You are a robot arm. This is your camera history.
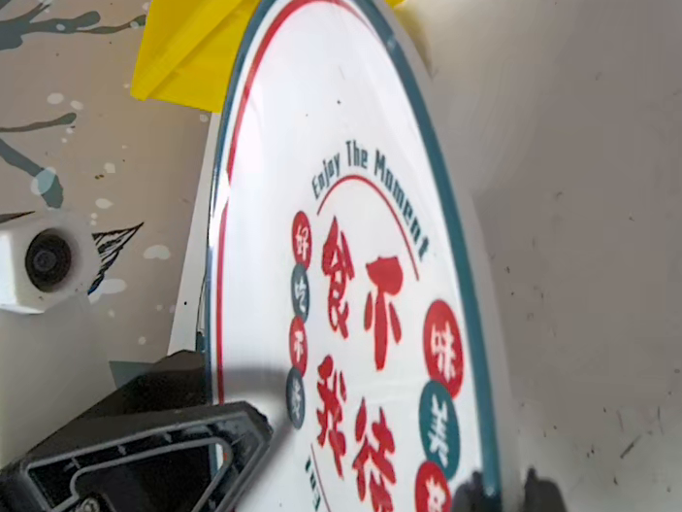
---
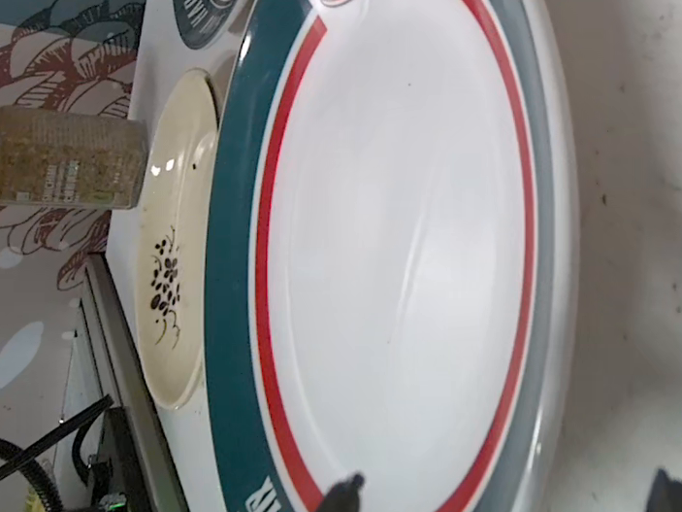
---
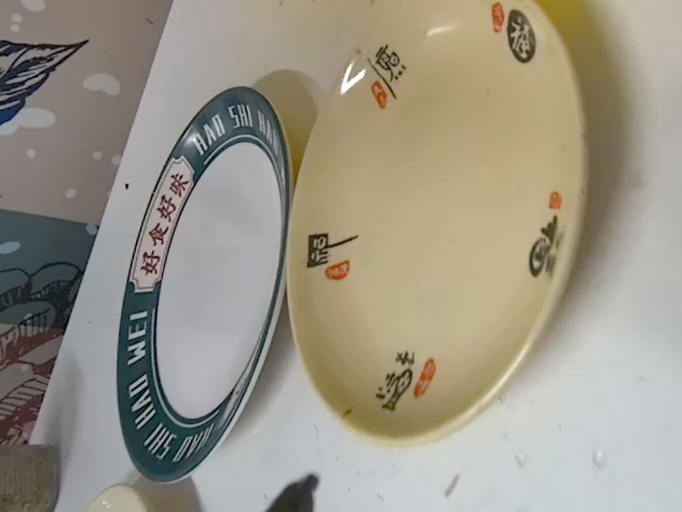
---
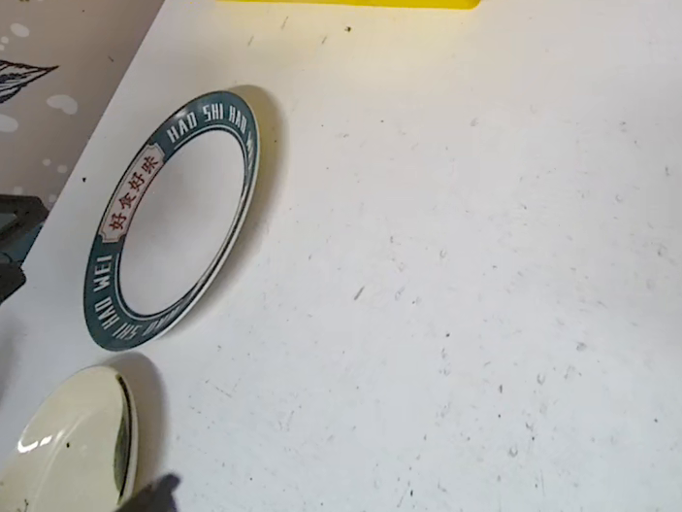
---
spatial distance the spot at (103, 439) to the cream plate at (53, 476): 5.1 centimetres
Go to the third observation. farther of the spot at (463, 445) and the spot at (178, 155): The spot at (178, 155)
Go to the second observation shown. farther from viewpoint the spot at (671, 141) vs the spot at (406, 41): The spot at (406, 41)
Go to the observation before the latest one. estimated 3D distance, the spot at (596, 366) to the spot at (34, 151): 54.8 centimetres
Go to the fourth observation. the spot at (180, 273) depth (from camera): 50.4 centimetres
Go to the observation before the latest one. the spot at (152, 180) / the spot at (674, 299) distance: 41.1 centimetres
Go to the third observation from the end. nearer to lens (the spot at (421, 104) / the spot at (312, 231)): The spot at (421, 104)
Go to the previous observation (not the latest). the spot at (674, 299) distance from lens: 15.7 centimetres
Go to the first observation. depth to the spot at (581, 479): 23.5 centimetres
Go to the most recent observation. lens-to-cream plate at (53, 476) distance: 51.4 centimetres
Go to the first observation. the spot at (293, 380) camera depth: 23.2 centimetres
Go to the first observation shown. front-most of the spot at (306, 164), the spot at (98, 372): The spot at (306, 164)
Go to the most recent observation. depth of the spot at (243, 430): 40.0 centimetres
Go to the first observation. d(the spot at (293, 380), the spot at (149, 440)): 5.2 centimetres
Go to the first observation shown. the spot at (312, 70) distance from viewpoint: 18.4 centimetres
